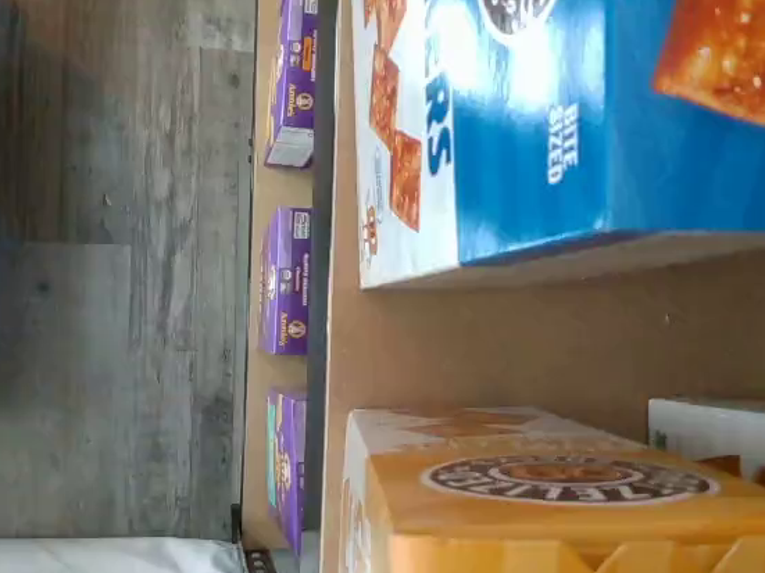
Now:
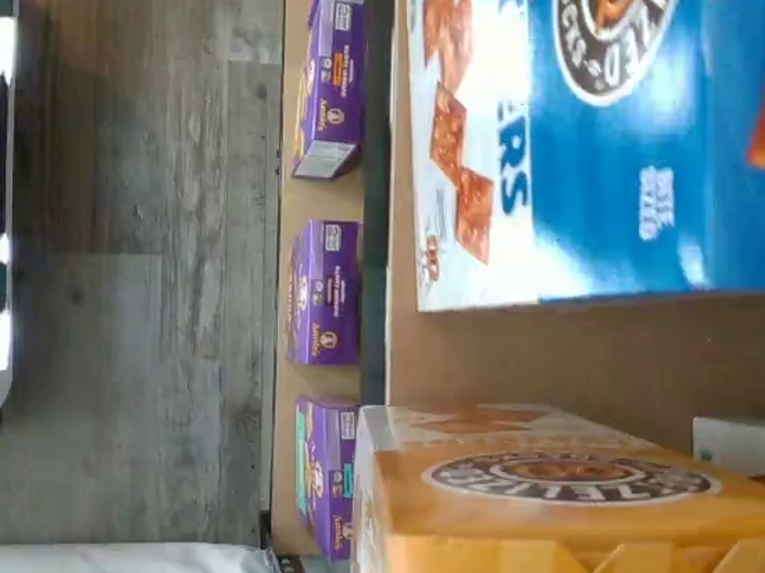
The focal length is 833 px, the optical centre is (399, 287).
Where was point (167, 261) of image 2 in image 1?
[136, 251]
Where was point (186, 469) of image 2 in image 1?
[156, 463]
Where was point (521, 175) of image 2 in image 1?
[445, 131]
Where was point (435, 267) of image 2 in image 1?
[374, 239]
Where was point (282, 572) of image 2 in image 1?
[249, 566]
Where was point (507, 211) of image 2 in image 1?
[433, 171]
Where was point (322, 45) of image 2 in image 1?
[291, 28]
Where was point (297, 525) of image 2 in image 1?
[267, 518]
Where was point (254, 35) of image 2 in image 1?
[226, 21]
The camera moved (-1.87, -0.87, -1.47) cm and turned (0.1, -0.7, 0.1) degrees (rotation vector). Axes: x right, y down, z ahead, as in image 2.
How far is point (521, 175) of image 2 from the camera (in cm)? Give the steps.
Match in image 1: (445, 131)
Lens distortion: small
Without the rotation = (445, 131) rotated by (-0.1, 0.7, -0.1) degrees = (455, 132)
Shift in x = 455 − 521 = -66 px
Pixels from centre = 455 − 399 = 56 px
Depth = (focal length × move right − pixels from centre × move ahead) / shift = (833 × (-1.87) − 56 × (-1.47)) / (-66) = (-1557.71 − (-82.32)) / (-66) = -1475.39 / (-66) = 22.4 cm
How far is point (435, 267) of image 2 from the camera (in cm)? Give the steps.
Match in image 1: (374, 239)
Lens distortion: small
Without the rotation = (374, 239) rotated by (-0.1, 0.7, -0.1) degrees = (384, 241)
Shift in x = 384 − 435 = -51 px
Pixels from centre = 384 − 399 = -15 px
Depth = (focal length × move right − pixels from centre × move ahead) / shift = (833 × (-1.87) − (-15) × (-1.47)) / (-51) = (-1557.71 − 22.05) / (-51) = -1579.76 / (-51) = 31.0 cm
